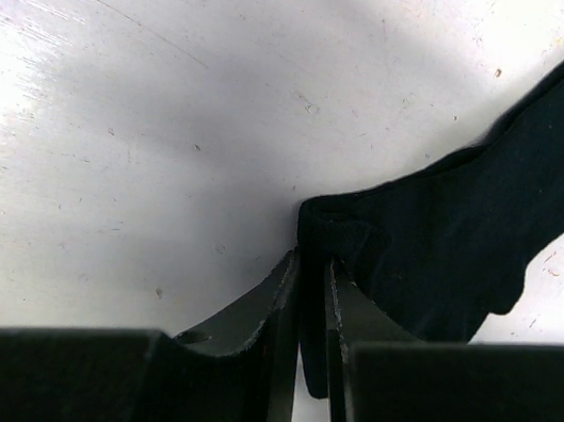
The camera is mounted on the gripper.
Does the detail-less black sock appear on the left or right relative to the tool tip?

right

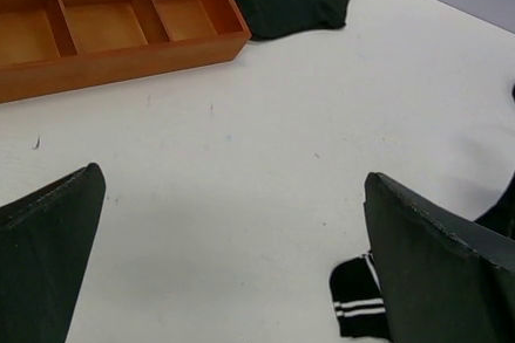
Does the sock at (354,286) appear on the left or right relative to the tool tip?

right

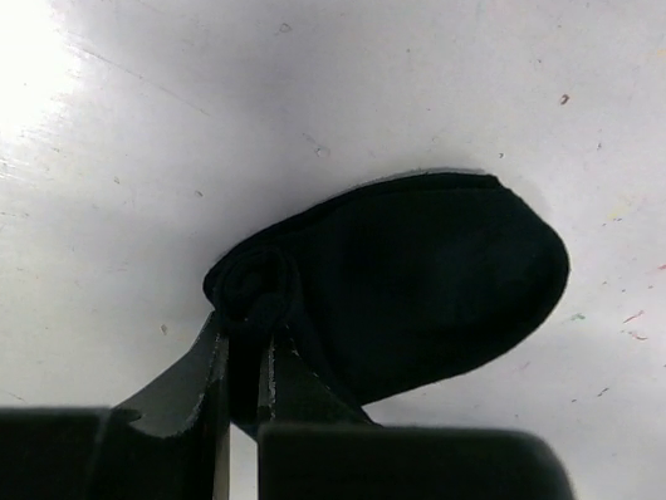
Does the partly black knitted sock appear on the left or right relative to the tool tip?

right

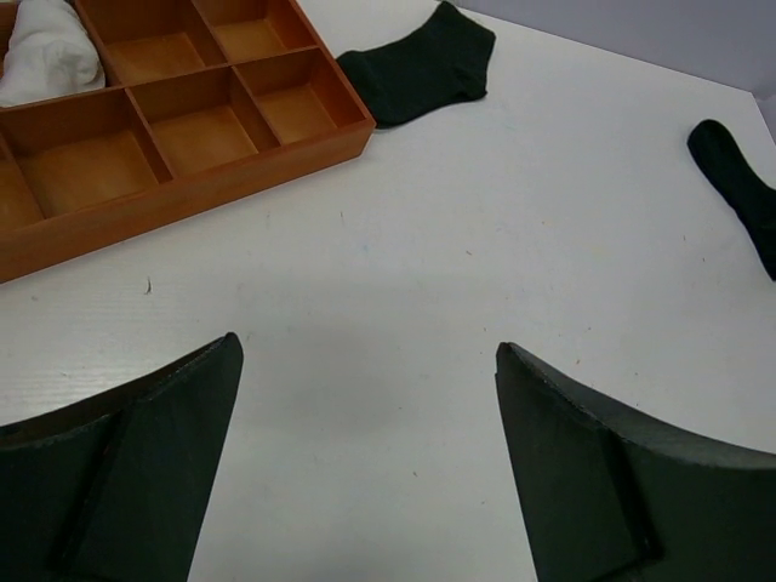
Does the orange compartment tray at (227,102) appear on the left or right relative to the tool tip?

left

